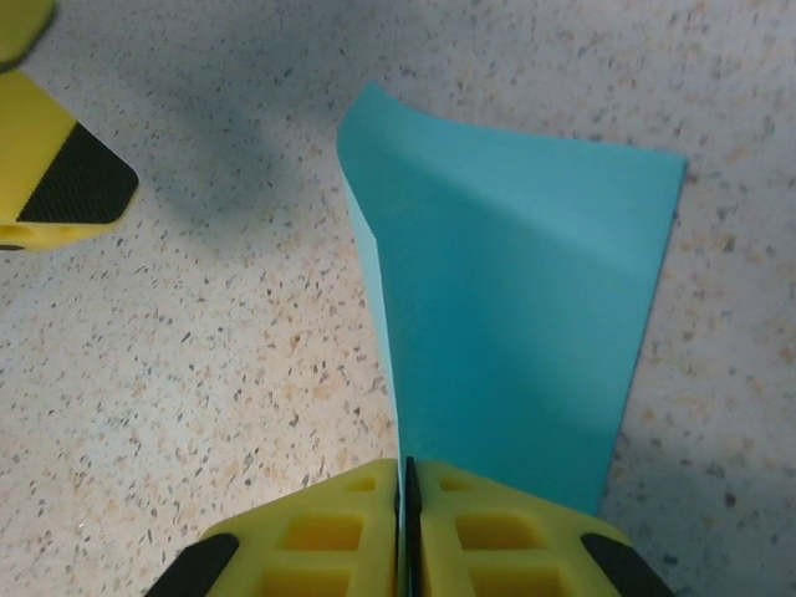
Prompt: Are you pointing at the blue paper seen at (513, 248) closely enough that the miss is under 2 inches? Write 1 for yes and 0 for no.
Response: 1

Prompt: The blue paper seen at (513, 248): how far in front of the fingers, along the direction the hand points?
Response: approx. 2.3 inches

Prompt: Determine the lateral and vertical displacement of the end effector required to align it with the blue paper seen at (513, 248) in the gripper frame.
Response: right: 1.2 inches and up: 1.0 inches

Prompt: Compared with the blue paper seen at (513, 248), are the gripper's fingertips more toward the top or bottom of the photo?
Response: bottom

